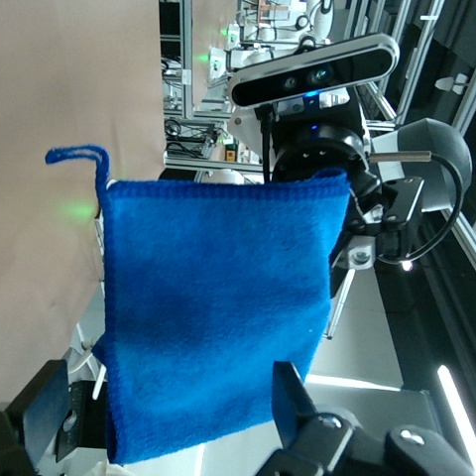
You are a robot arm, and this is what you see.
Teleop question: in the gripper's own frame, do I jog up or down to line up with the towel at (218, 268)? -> Move the gripper up.
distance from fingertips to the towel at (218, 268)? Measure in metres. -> 0.056 metres, roughly.
